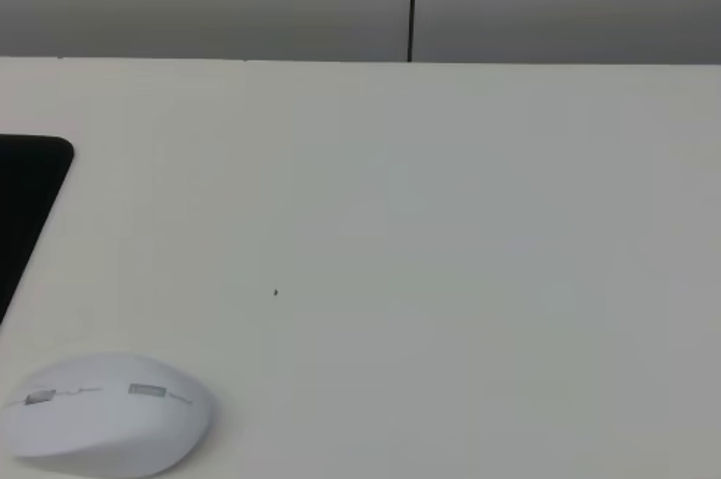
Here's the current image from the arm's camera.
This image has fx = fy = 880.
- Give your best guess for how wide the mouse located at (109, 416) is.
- 0.056m
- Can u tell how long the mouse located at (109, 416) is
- 0.090m
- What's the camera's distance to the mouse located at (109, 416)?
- 0.384m
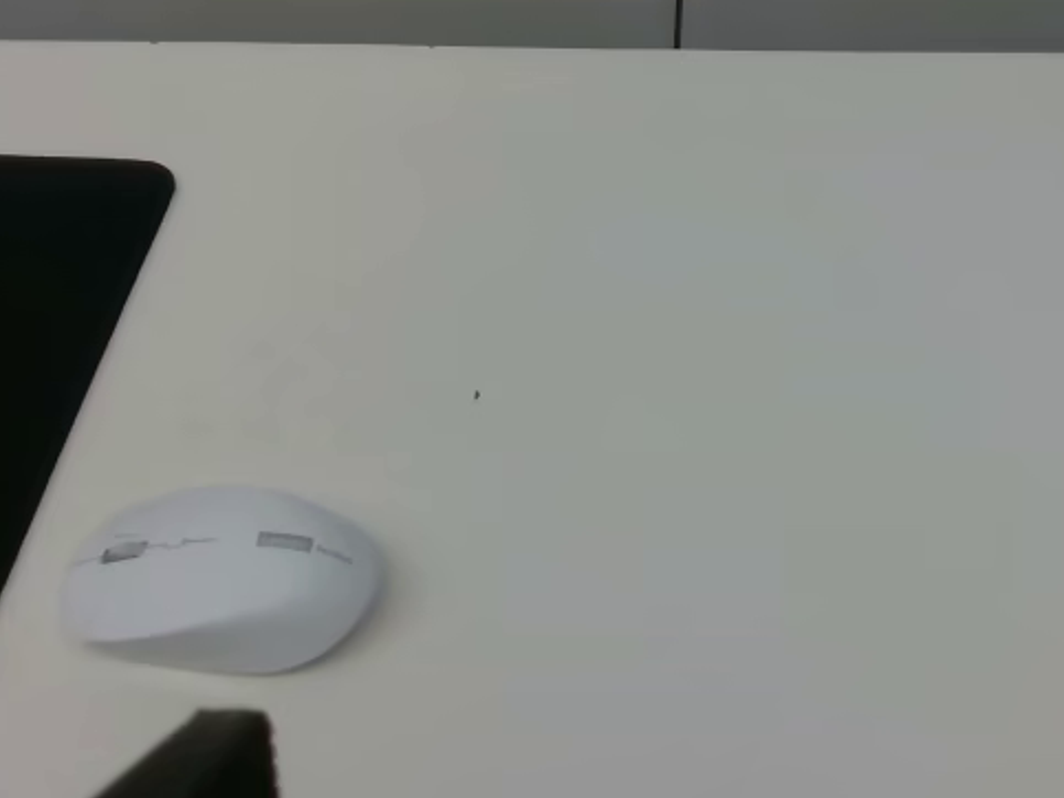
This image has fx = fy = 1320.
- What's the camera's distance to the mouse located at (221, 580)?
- 0.385m
